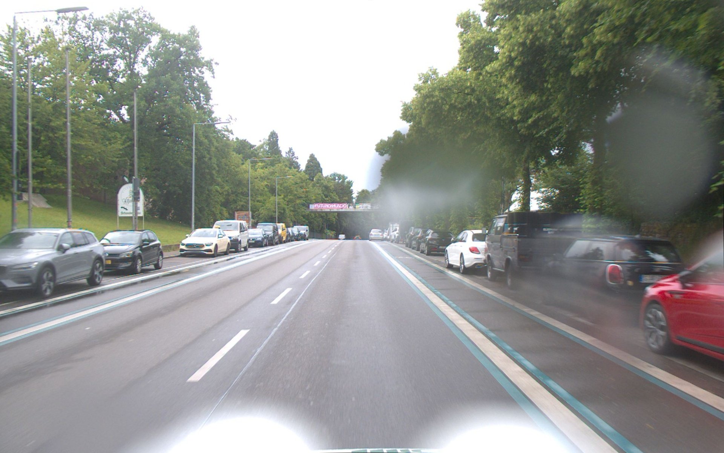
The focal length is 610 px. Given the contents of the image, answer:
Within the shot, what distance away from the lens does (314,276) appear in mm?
17799

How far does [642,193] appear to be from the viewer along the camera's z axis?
1255 inches

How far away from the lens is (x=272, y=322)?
9.45m

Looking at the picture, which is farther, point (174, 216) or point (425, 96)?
point (174, 216)

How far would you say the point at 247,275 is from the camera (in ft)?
61.5

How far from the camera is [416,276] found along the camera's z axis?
1845 cm

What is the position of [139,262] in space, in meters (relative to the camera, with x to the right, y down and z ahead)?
(-7.77, 1.30, 20.72)

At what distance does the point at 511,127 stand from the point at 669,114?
6.74 metres

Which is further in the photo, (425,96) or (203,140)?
(203,140)

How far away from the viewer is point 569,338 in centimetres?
850

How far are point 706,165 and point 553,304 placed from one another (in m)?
13.3

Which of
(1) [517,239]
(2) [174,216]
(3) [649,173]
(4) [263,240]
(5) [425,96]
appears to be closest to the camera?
(1) [517,239]

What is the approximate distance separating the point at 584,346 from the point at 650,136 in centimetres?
1939

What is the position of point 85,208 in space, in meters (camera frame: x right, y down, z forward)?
(-22.66, -1.10, 48.92)

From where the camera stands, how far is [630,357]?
7.27m

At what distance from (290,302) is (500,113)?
16282mm

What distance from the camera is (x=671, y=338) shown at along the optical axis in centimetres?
752

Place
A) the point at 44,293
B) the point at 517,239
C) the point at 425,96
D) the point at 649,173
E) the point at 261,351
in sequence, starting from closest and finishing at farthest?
the point at 261,351 < the point at 44,293 < the point at 517,239 < the point at 425,96 < the point at 649,173

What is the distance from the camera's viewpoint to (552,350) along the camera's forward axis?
7.68 metres

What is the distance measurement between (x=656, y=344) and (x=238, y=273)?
46.2 ft

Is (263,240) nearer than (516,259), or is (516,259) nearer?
(516,259)

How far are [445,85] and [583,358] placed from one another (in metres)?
19.6

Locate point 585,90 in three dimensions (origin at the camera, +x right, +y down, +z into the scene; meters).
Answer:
(7.04, -4.08, 19.66)
